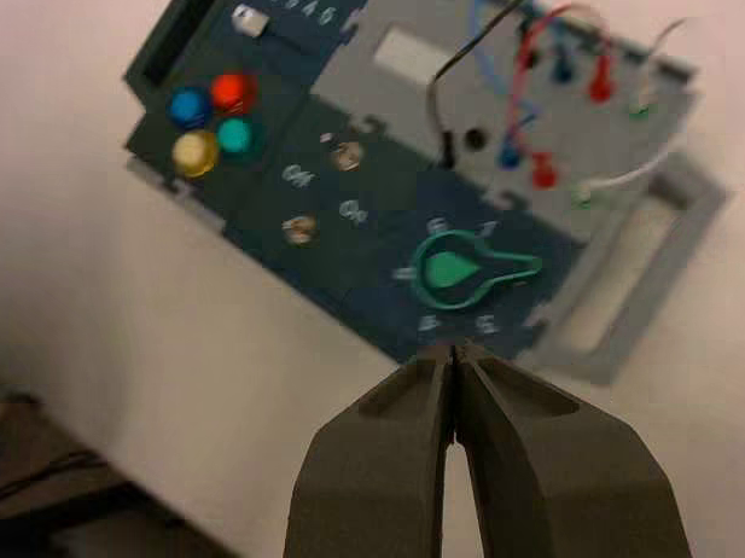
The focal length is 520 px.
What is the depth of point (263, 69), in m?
0.350
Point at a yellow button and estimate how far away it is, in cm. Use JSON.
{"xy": [197, 150], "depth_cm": 34.4}
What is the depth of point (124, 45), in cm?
50.3
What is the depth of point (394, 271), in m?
0.299
